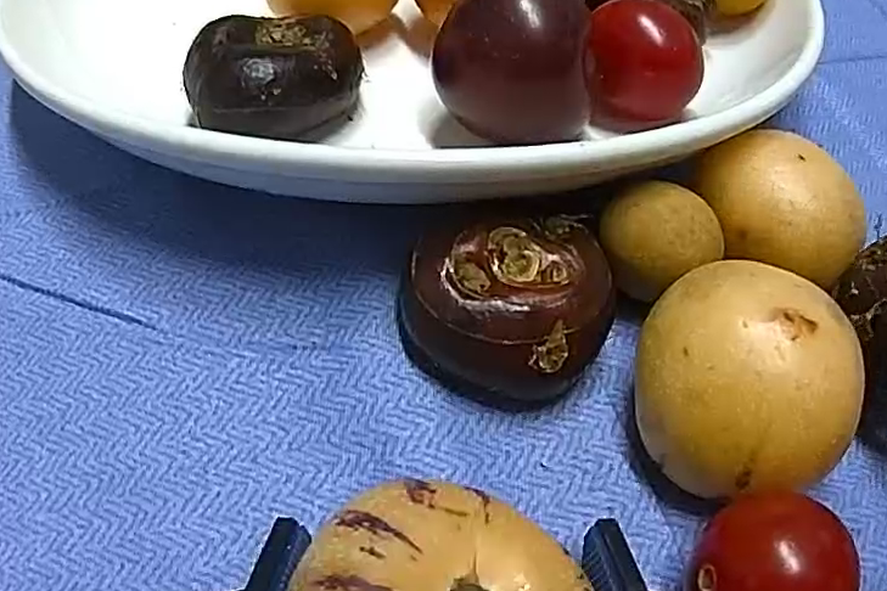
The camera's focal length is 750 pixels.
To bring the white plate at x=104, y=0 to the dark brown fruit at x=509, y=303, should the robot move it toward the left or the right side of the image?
Right.
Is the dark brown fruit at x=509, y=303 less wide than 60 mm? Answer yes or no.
Yes.
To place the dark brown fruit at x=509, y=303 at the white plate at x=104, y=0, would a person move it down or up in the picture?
Up.
